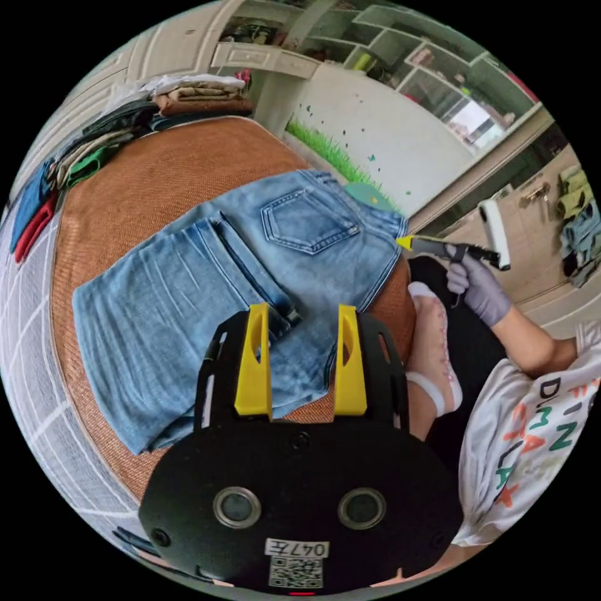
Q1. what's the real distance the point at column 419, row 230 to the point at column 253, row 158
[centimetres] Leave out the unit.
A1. 166.4

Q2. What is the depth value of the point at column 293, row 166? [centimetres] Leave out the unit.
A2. 44.1

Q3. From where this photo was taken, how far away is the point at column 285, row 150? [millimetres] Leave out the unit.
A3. 465

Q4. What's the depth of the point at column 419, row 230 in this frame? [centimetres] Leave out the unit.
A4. 140.5

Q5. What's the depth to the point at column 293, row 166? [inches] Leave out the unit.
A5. 17.4

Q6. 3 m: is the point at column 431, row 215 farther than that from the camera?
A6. No.

